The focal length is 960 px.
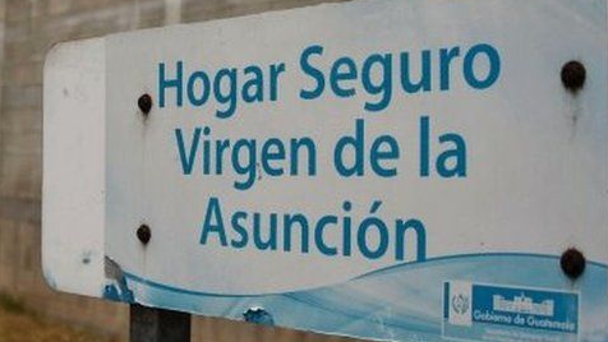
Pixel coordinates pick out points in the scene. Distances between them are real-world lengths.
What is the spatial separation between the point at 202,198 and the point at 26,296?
5927 mm

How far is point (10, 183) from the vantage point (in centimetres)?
740

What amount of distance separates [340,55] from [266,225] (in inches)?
12.3

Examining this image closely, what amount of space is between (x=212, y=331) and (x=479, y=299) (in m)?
4.38

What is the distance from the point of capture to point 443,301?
4.70 feet

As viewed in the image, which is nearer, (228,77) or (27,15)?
(228,77)

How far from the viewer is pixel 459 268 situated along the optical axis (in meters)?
1.42

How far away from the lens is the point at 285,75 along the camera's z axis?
1.63 meters

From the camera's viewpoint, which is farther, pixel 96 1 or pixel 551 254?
pixel 96 1

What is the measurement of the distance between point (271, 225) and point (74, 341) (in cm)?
516

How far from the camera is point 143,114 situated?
71.5 inches

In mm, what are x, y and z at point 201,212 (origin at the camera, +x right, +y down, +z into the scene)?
(-185, 75, 1717)

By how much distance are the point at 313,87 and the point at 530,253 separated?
0.45 metres

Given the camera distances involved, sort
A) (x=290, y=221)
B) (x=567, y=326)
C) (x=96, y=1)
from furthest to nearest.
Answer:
(x=96, y=1)
(x=290, y=221)
(x=567, y=326)

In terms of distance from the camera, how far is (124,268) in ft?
5.99

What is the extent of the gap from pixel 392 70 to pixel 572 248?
15.2 inches

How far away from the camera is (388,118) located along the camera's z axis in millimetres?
1499

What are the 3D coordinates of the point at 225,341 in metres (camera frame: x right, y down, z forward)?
(-0.46, 0.99, 5.56)

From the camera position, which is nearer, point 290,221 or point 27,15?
point 290,221

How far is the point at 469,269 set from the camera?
55.6 inches

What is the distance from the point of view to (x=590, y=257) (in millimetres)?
1311

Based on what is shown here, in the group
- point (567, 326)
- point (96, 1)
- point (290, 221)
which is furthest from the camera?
point (96, 1)

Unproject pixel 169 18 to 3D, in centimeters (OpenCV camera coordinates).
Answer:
(-84, -96, 595)
